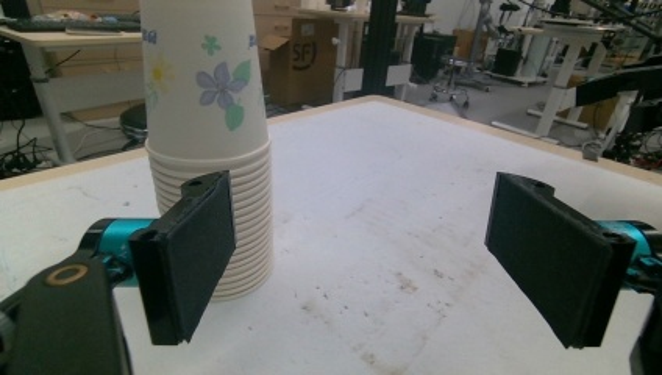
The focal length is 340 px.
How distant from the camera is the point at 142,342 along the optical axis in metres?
0.194

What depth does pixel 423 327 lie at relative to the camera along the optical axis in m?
0.219

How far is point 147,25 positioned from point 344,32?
225.7cm

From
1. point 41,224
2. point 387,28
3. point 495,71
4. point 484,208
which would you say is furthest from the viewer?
point 495,71

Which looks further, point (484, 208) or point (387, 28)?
point (387, 28)

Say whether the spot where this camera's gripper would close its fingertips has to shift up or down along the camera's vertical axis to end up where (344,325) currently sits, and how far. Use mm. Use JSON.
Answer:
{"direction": "down", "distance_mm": 81}

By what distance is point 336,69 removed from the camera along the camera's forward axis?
2.318 m

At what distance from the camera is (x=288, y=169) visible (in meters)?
0.399

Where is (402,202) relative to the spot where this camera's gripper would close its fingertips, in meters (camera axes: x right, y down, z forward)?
(0.064, 0.008, 0.241)

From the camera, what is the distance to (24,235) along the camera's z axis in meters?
0.266

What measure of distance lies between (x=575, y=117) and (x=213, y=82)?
11.716 ft

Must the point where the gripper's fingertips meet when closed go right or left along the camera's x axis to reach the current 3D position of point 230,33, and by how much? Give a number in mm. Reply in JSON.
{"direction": "left", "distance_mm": 58}

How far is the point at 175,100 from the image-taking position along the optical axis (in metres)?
0.164

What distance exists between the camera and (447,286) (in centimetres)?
25.3

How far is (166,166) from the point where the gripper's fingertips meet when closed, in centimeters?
12.0

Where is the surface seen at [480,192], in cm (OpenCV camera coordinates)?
(17.0, 0.6, 38.7)

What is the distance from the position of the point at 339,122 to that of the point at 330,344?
41.2 cm

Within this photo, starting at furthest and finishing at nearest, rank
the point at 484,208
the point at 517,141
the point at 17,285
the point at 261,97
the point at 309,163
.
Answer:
the point at 517,141 > the point at 309,163 > the point at 484,208 > the point at 17,285 > the point at 261,97

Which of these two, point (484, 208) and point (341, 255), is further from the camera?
point (484, 208)

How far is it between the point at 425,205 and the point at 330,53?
8.408 ft

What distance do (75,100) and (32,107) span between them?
92.0 cm

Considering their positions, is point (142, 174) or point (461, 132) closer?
point (142, 174)

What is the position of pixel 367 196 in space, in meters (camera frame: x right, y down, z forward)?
(0.039, 0.009, 0.360)

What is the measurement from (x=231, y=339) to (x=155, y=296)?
154 mm

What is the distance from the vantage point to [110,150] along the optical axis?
180.5 cm

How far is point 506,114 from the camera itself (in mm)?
3079

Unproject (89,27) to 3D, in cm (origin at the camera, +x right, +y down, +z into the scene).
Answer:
(-87.7, -58.1, 122.0)
